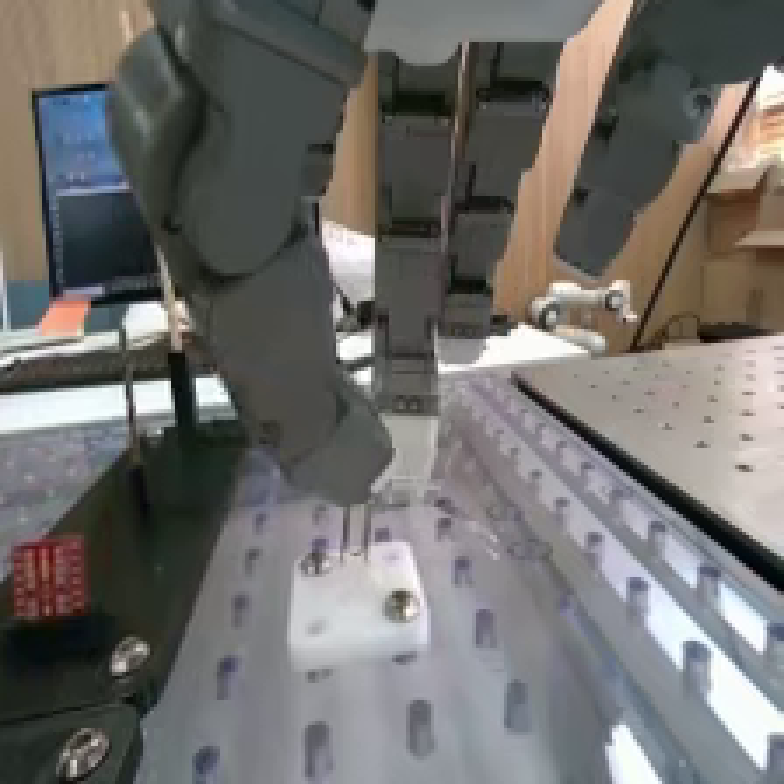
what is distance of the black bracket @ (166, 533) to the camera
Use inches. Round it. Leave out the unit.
7
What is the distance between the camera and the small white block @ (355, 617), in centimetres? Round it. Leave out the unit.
14
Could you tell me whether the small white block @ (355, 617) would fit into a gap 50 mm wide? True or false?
true
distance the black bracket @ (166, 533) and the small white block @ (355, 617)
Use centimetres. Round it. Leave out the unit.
9
